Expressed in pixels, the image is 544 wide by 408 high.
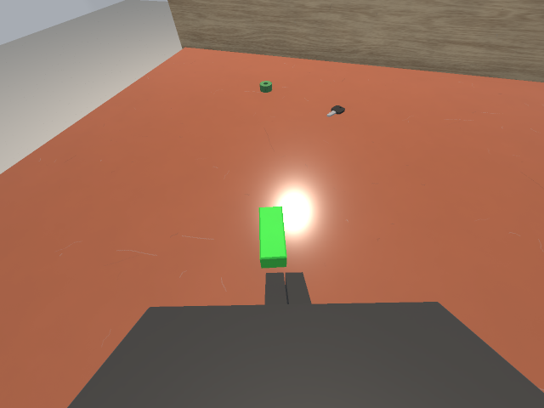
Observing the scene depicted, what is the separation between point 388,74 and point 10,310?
27.86 inches

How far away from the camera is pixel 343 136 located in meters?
0.37

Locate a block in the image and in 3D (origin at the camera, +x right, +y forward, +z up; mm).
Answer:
(272,238), at (0, 227, -35)

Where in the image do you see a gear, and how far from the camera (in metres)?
[265,87], 0.453 metres

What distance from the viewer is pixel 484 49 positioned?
17.47 inches

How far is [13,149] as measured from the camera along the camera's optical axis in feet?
5.22

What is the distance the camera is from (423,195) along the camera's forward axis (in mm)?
287

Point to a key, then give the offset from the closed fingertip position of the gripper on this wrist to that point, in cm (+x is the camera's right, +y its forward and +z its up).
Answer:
(337, 110), offset (11.2, 27.9, 21.5)

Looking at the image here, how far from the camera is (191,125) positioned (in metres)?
0.40

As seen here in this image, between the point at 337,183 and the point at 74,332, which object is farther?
the point at 337,183

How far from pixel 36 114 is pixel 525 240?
9.522 feet

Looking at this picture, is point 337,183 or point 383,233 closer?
point 383,233

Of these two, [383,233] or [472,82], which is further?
[472,82]

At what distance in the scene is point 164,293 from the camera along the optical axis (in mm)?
223

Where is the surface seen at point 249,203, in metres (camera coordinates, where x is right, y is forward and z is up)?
(-0.029, 0.288, 0.001)

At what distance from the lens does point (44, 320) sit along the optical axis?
0.21 m

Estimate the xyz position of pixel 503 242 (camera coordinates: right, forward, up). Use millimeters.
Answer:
(257, 245, -43)

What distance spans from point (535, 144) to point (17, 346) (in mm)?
686

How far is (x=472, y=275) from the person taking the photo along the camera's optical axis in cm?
22.5

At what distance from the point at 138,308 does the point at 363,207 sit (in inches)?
10.65
